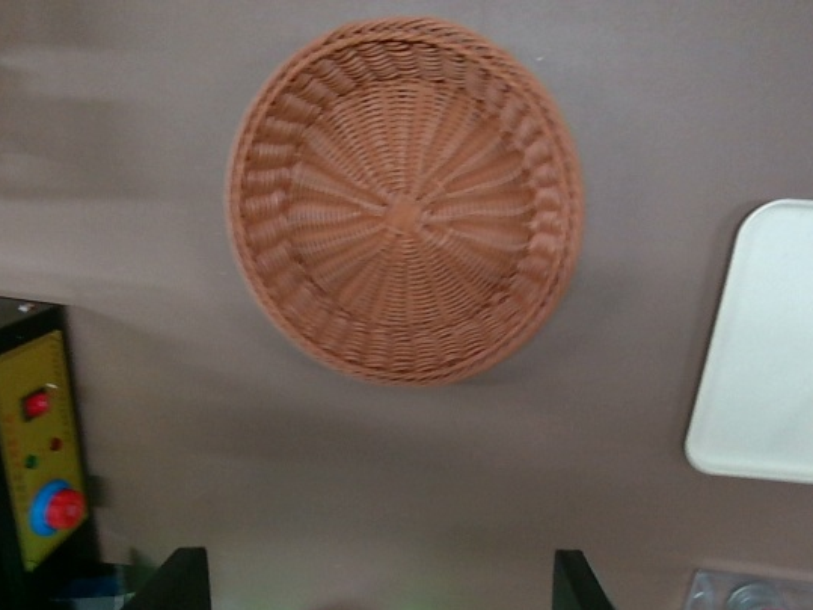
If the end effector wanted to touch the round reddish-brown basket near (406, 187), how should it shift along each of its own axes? Left: 0.6 centimeters, up: 15.1 centimeters and forward: 37.8 centimeters
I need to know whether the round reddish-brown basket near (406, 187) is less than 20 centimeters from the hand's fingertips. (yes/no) No
